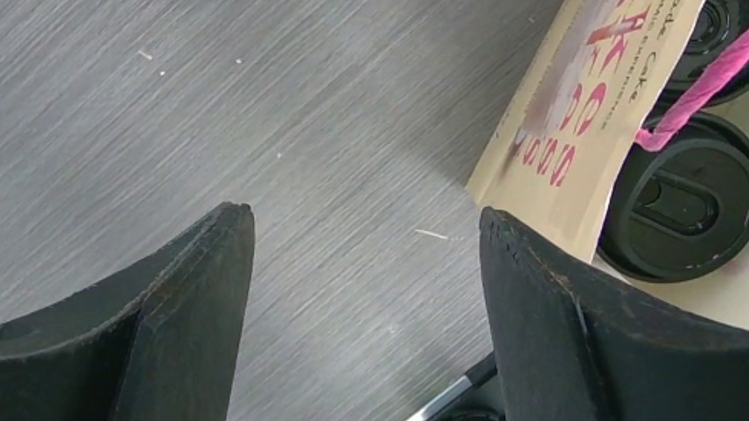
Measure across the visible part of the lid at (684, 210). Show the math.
Actual span: about 8.1 cm
Endpoints: (661, 280), (715, 116)
Apparent span = sqrt((715 - 661)^2 + (280 - 116)^2) = 173 px
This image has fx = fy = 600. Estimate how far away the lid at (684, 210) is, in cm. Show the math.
Depth = focal length * actual span / apparent span = 600 * 8.1 / 173 = 28.1 cm
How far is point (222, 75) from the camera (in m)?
0.430
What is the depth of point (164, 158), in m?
0.437
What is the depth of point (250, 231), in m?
0.149
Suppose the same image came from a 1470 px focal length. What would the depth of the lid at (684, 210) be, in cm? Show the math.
Depth = focal length * actual span / apparent span = 1470 * 8.1 / 173 = 68.8 cm
